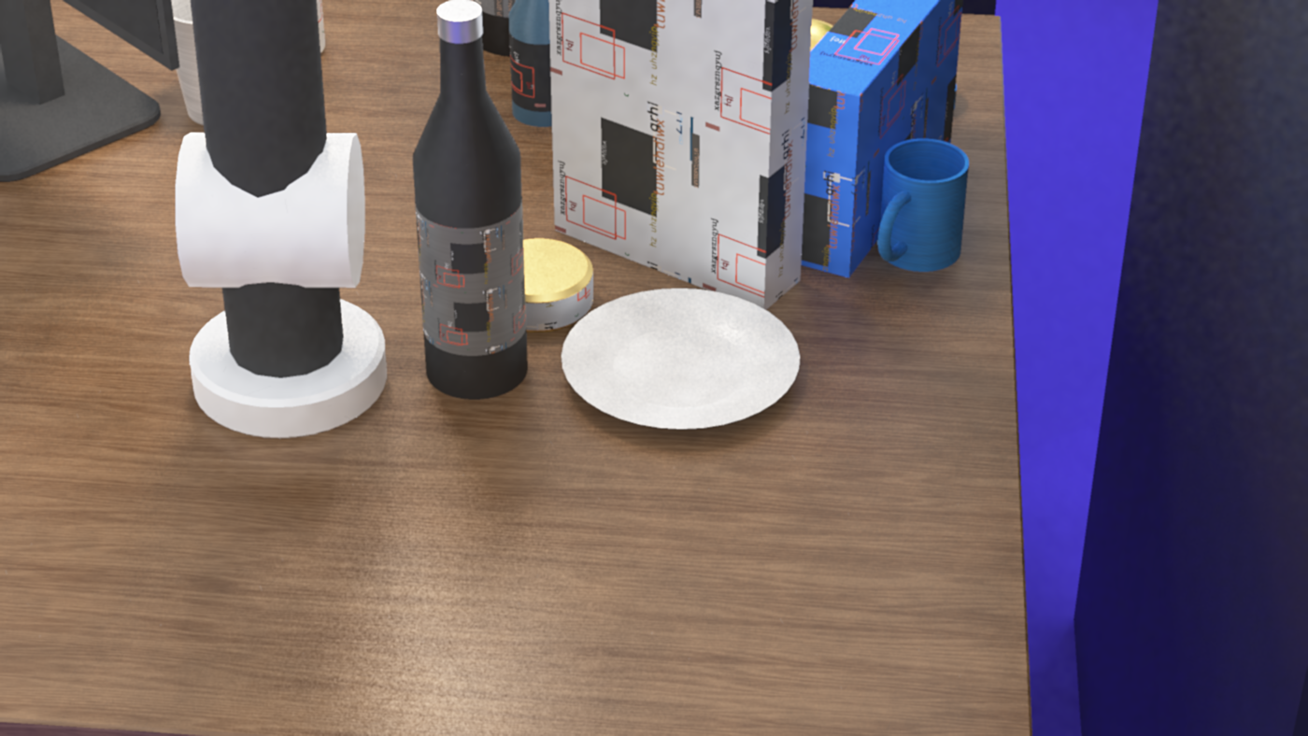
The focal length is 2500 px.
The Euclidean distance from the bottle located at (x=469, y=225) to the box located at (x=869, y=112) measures 0.34 meters.
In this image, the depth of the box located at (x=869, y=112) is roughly 1.90 meters.
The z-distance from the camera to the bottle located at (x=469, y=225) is 1.75 meters.
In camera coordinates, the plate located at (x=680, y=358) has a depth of 1.87 meters.
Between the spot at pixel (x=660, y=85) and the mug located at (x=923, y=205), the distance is 0.23 meters.
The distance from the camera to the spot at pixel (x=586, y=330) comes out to 1.88 meters.
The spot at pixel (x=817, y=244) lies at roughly 1.96 meters from the camera.
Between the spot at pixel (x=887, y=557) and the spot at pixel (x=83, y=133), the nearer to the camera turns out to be the spot at pixel (x=887, y=557).
